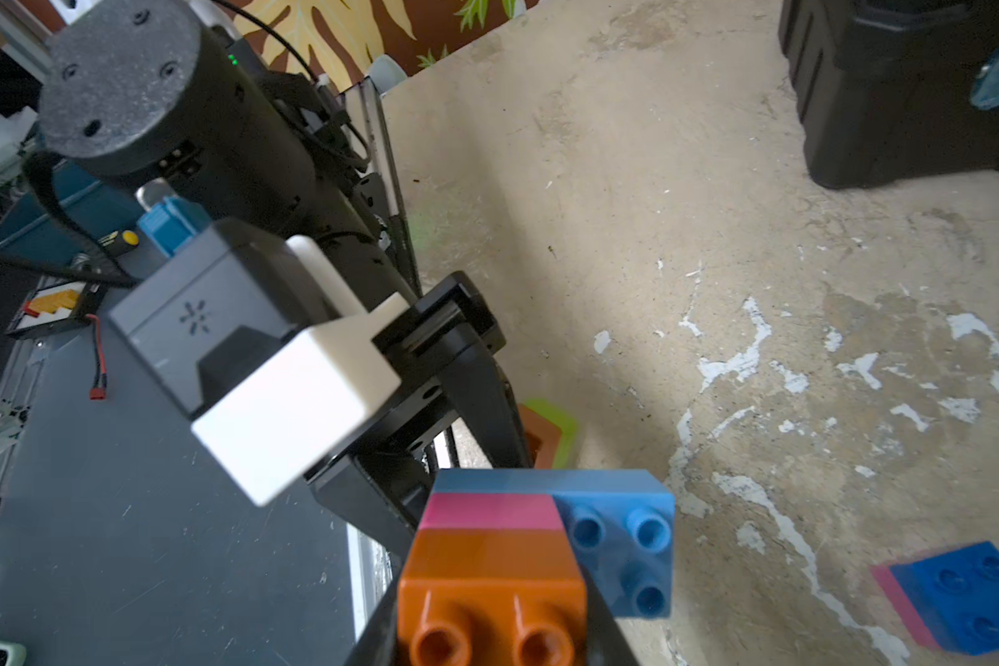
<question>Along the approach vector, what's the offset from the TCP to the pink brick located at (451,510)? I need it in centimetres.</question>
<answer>0.9 centimetres</answer>
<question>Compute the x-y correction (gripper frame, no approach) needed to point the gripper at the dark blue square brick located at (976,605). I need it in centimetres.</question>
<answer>right 19.4 centimetres and down 7.0 centimetres</answer>
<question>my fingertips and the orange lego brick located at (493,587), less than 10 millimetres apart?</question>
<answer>no</answer>
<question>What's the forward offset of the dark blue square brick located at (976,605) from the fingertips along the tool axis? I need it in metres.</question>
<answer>0.045 metres</answer>
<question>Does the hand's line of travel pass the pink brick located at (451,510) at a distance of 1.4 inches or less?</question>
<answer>yes</answer>
